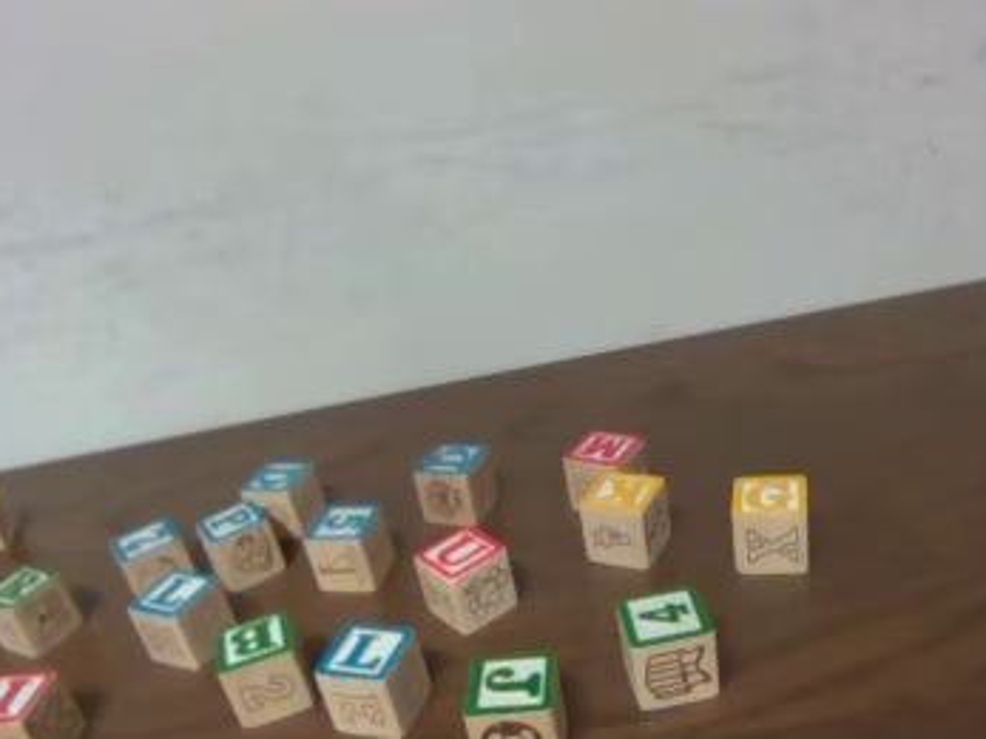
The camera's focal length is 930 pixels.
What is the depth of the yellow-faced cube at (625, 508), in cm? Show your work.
True span ≈ 4.2 cm
Endpoints: (625, 473), (625, 567)
Span in the image = 567 − 473 = 94 px
Depth = focal length × true span ÷ span in the image = 930 × 4.2 ÷ 94 = 41.6 cm
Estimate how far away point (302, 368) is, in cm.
61.8
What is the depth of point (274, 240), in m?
0.576
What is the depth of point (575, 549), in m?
0.431
